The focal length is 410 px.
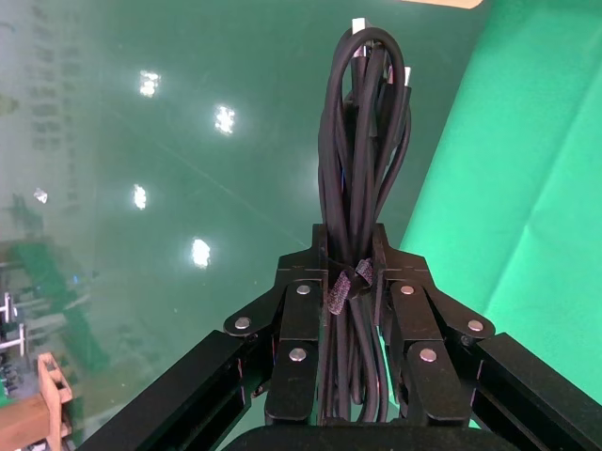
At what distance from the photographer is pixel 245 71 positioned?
24.17 inches

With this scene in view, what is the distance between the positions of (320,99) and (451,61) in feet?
0.57

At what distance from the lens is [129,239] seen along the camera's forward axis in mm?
988

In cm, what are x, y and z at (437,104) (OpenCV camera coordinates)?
(14.5, -12.8, 42.6)

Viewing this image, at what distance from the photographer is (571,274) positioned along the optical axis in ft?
1.20

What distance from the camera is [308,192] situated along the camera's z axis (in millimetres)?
566

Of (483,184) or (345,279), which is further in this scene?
(483,184)

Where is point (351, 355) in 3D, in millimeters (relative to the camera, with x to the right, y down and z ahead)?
(20, 52, 160)

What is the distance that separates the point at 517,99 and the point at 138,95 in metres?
0.72

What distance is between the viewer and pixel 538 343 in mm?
392

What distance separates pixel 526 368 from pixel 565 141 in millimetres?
340

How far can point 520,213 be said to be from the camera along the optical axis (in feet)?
1.27

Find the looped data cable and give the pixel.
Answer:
[361,141]

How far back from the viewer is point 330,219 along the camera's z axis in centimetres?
15.6

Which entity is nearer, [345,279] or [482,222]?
[345,279]

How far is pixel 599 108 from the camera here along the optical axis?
331 millimetres

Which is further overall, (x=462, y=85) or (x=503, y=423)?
(x=462, y=85)
